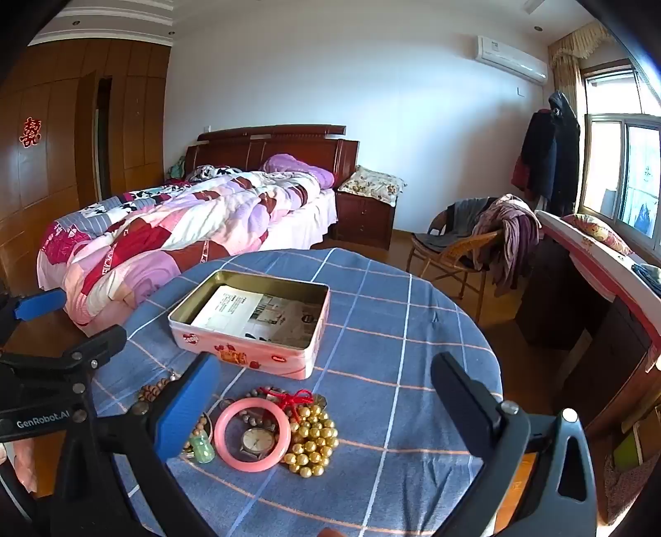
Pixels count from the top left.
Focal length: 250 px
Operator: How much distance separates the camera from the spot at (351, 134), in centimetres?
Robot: 211.4 centimetres.
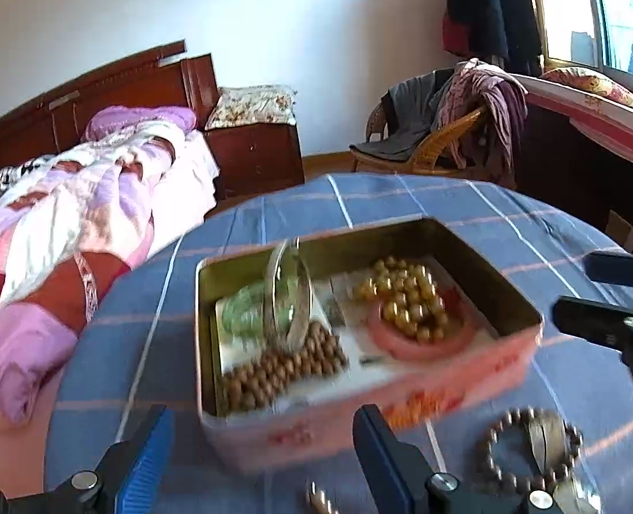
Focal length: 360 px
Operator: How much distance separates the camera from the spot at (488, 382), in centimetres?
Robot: 17.3 centimetres.
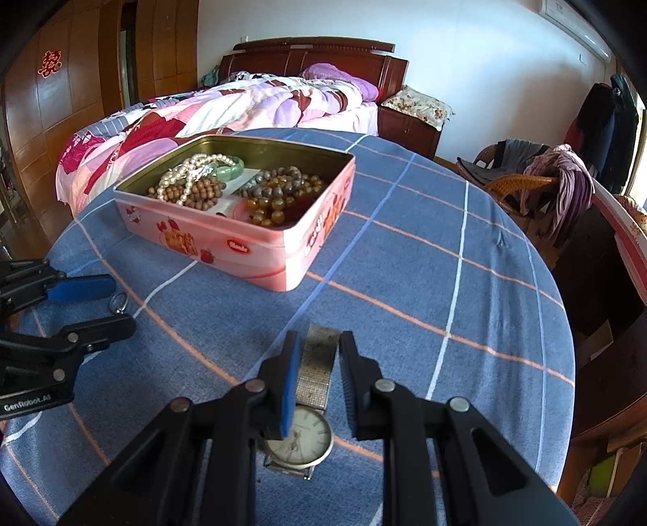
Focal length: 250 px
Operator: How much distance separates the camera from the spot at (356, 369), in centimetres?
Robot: 8.8 centimetres.
